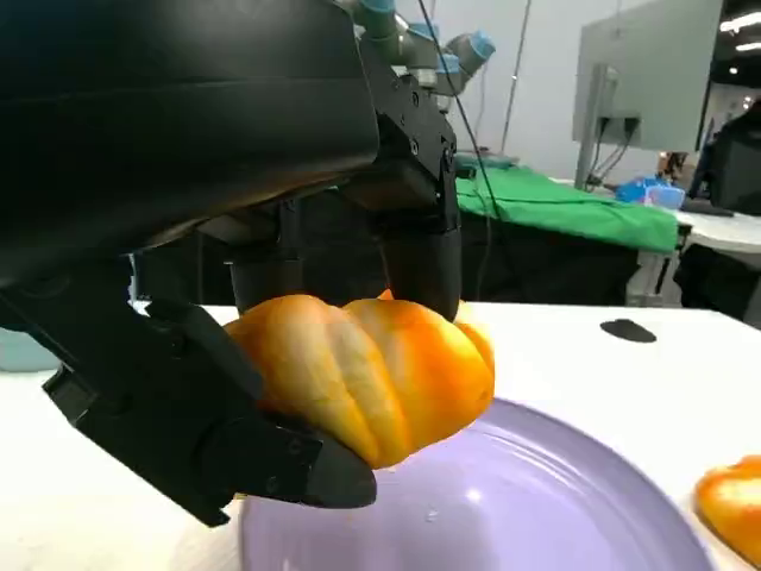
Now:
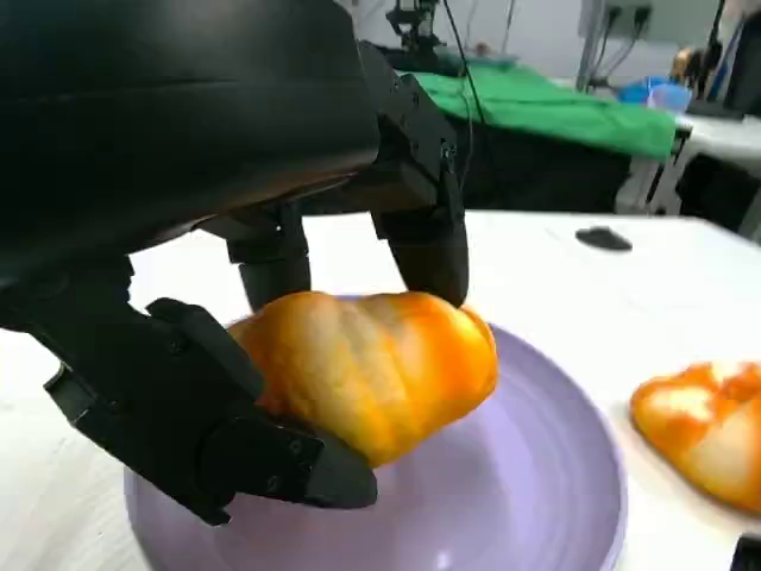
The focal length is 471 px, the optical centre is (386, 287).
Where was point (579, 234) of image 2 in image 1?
[604, 326]
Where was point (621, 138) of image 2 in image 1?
[627, 234]
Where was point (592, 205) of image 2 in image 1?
[603, 296]
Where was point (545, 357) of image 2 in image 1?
[606, 446]
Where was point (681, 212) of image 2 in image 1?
[686, 303]
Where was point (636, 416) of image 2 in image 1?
[705, 509]
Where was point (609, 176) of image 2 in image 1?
[620, 270]
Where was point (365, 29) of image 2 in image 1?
hidden
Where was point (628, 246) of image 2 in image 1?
[652, 337]
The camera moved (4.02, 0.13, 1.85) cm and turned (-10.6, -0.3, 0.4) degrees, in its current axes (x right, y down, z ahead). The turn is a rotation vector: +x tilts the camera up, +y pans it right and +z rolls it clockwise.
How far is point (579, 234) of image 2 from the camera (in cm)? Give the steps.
Same point in image 1: (604, 326)
Lens distortion: small
Without the rotation = (604, 326) rotated by (10.6, 0.3, -0.4) degrees = (607, 237)
Parallax in x = 607 − 579 = 28 px
Pixels from centre = 607 − 386 = 221 px
Depth = (focal length × move right − pixels from centre × move ahead) / parallax = (471 × 4.02 − 221 × 1.85) / 28 = (1893.42 − 408.85) / 28 = 1484.57 / 28 = 53.0 cm
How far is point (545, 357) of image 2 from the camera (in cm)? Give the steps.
Same point in image 1: (606, 446)
Lens distortion: small
Without the rotation = (606, 446) rotated by (10.6, 0.3, -0.4) degrees = (600, 352)
Parallax in x = 600 − 545 = 55 px
Pixels from centre = 600 − 386 = 214 px
Depth = (focal length × move right − pixels from centre × move ahead) / parallax = (471 × 4.02 − 214 × 1.85) / 55 = (1893.42 − 395.9) / 55 = 1497.52 / 55 = 27.2 cm
